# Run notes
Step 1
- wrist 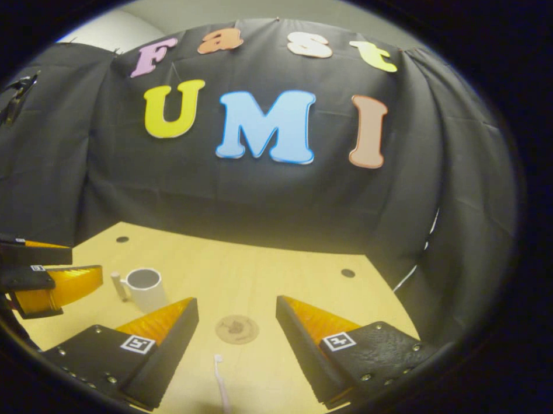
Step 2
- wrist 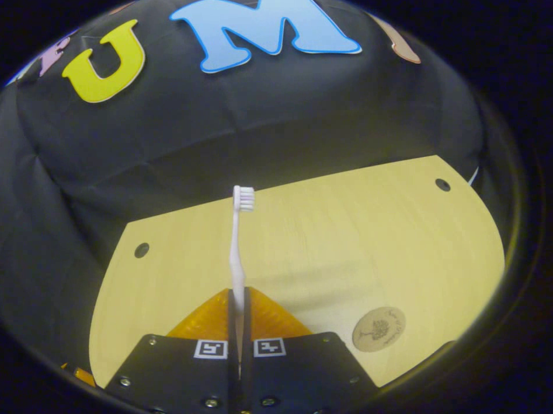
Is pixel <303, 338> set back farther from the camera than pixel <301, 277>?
no
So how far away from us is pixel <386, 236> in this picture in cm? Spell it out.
thirty-two centimetres
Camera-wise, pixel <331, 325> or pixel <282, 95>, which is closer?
pixel <331, 325>
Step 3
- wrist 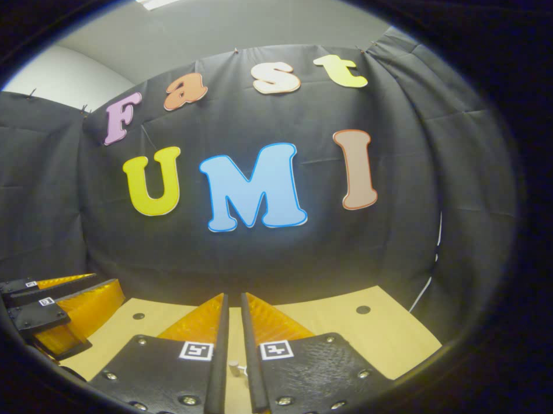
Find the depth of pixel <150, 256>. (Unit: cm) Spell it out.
sixty-one centimetres
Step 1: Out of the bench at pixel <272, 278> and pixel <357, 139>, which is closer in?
the bench at pixel <272, 278>
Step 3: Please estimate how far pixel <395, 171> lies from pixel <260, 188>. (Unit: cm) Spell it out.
fifty-three centimetres
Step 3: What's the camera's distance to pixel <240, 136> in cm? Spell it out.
fifty-nine centimetres
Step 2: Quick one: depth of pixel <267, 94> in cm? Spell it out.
thirty-two centimetres
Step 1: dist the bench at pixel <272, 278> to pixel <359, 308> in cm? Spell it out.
twenty-five centimetres
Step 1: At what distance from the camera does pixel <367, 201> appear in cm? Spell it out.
sixty-seven centimetres
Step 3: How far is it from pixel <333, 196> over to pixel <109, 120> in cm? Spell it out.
one hundred eleven centimetres
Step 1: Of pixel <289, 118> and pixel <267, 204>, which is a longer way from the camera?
pixel <267, 204>
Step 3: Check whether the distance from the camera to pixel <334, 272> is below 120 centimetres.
yes
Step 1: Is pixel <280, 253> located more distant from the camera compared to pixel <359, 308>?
yes
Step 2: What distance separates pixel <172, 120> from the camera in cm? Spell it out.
thirty-three centimetres
